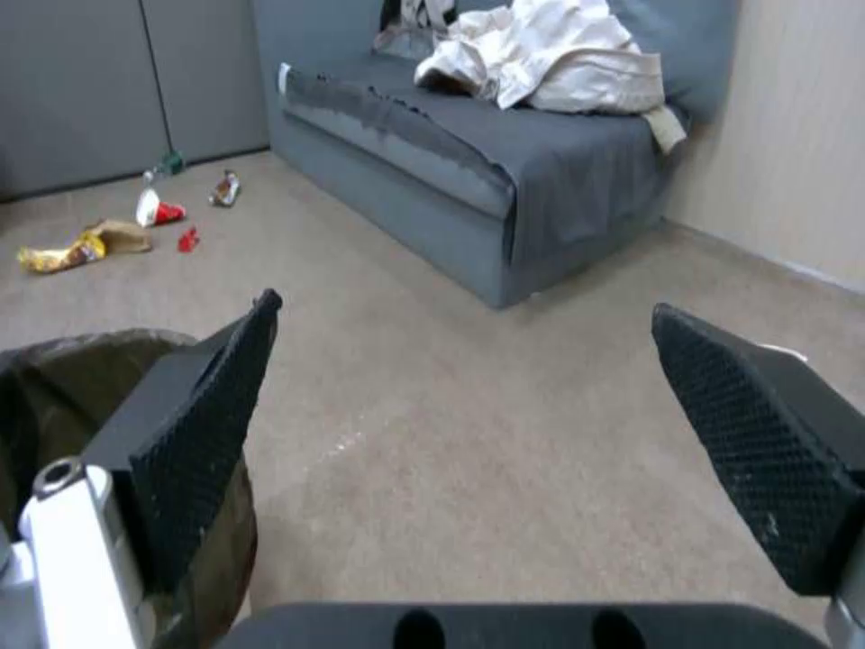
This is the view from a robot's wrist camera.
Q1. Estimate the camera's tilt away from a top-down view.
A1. about 60 deg

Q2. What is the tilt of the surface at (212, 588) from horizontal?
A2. about 81 deg

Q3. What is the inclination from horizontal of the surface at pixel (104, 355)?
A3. about 87 deg

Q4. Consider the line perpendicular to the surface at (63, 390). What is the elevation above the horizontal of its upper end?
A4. about 0 deg

